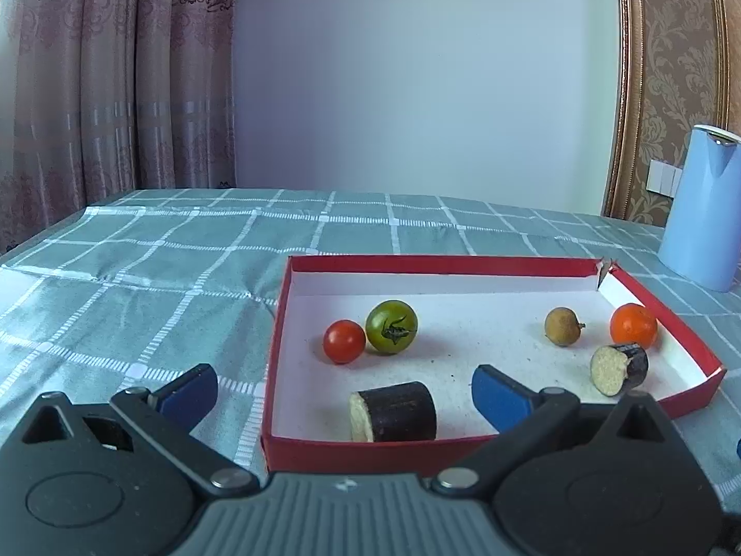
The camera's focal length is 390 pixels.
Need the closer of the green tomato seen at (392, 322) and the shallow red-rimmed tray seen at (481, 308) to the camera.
the green tomato
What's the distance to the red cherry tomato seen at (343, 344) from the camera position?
~23.5 centimeters
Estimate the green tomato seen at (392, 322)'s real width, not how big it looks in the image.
~3.5 centimeters
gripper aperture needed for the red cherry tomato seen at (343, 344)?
~2.8 centimeters
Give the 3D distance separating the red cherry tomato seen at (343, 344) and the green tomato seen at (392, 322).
~3.4 centimeters
